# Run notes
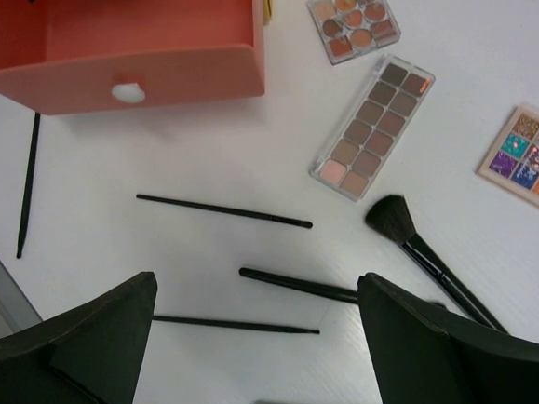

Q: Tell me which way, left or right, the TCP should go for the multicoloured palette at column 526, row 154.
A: right
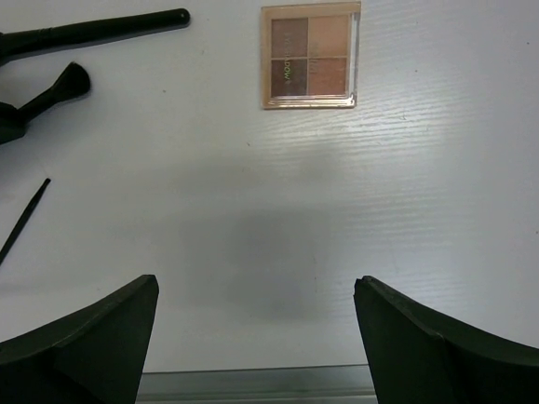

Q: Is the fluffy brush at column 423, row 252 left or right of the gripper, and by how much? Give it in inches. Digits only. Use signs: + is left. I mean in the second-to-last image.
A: -5.3
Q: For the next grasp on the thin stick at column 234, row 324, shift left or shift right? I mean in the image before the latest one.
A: left
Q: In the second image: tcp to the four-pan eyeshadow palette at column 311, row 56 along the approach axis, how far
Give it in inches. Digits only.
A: 7.0
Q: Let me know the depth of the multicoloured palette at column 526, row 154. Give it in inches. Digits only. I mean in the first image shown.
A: 11.9
